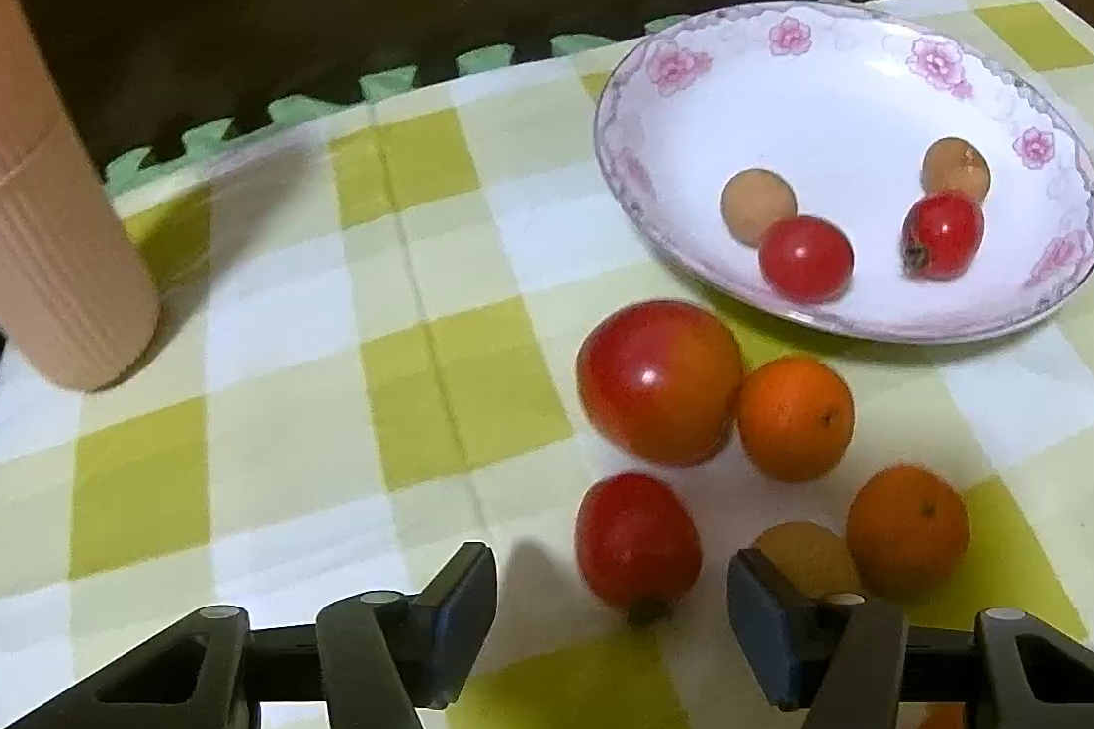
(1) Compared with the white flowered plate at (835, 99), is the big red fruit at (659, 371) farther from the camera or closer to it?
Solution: Closer
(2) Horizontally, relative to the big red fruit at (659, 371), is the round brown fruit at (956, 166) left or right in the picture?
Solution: Right
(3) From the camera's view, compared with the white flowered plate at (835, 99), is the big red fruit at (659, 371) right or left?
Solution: Left
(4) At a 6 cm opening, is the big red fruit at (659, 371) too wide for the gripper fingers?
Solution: No
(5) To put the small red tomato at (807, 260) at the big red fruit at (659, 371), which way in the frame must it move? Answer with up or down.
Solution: Down
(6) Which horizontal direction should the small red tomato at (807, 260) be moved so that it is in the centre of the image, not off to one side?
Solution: Left
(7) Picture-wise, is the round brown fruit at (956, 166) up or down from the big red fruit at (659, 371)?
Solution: Up
